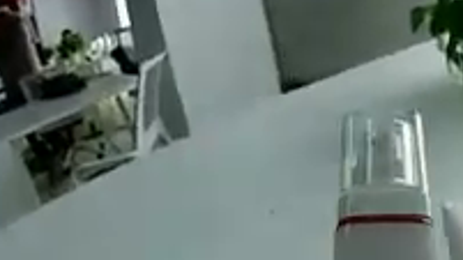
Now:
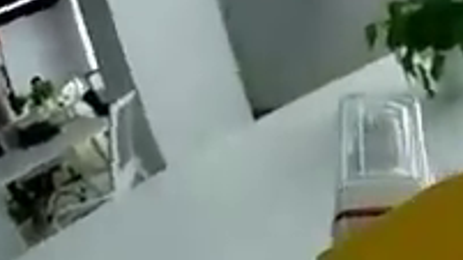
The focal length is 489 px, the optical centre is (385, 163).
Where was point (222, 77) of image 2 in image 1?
[255, 46]
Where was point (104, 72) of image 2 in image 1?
[135, 30]
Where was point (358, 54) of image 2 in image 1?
[399, 36]
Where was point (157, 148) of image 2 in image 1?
[182, 112]
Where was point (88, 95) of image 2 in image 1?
[116, 52]
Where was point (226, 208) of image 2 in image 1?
[254, 179]
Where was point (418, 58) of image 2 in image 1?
[461, 47]
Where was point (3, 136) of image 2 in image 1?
[27, 86]
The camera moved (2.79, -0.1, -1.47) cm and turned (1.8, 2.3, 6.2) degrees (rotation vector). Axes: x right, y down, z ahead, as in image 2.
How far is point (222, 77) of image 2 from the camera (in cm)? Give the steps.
In image 1: (255, 46)
Lens distortion: too large to triangulate
Estimated depth ≈ 306.6 cm
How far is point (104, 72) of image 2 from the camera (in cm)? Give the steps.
In image 1: (135, 30)
Lens distortion: too large to triangulate
Estimated depth ≈ 280.1 cm
